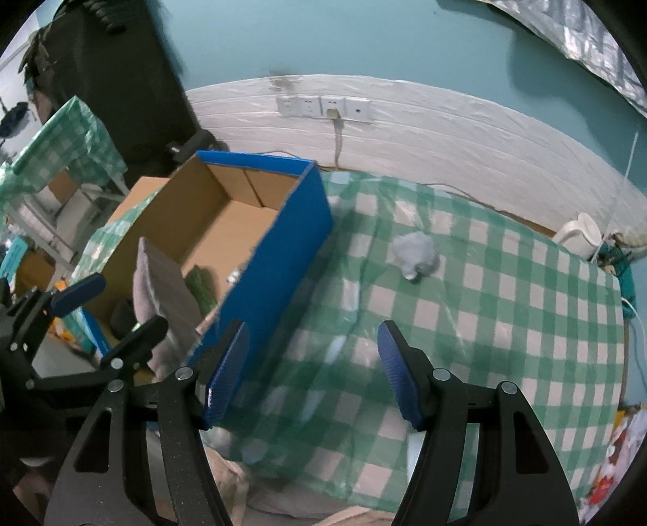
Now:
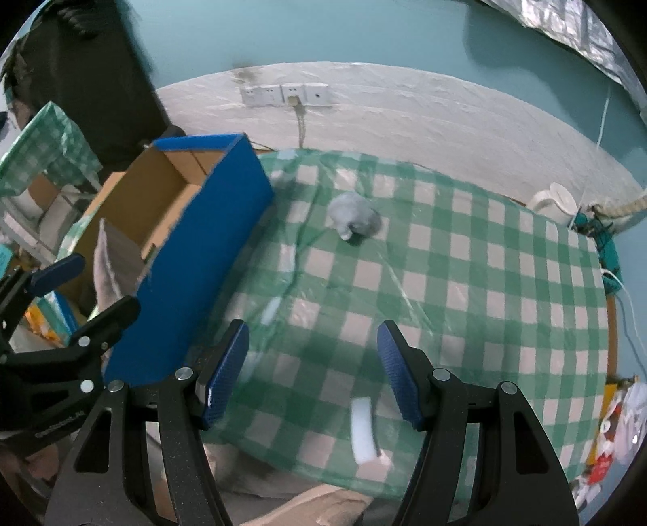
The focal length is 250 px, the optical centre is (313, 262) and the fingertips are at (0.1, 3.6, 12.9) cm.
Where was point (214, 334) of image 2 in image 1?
[272, 372]
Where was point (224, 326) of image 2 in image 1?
[284, 364]
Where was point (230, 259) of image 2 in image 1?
[289, 291]
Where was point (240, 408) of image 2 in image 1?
[300, 445]
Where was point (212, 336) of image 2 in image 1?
[270, 374]
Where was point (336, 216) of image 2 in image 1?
[403, 255]
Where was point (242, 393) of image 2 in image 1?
[303, 431]
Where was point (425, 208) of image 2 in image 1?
[478, 248]
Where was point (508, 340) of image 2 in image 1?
[541, 375]
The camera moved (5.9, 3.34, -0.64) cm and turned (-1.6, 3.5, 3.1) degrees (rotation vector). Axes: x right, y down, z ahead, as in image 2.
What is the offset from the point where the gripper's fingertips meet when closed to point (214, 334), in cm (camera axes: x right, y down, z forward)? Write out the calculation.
In image 1: (272, 372)
Lens distortion: too large to triangulate
Depth by eye ≈ 25.9 cm
Right of the camera ≈ -11.2 cm
Down from the camera ≈ 8.1 cm
From the fingertips = (right, down, depth) − fingertips = (-11.2, 8.1, 25.9) − (0.1, 3.6, 12.9) = (-11.3, 4.5, 13.0) cm
Between the fingers? no
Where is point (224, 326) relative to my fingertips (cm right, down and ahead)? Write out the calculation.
In image 1: (284, 364)
Lens distortion: too large to triangulate
Depth by eye ≈ 26.0 cm
Right of the camera ≈ -9.9 cm
Down from the camera ≈ 7.2 cm
From the fingertips = (right, down, depth) − fingertips = (-9.9, 7.2, 26.0) − (0.1, 3.6, 12.9) = (-10.0, 3.6, 13.1) cm
Between the fingers? no
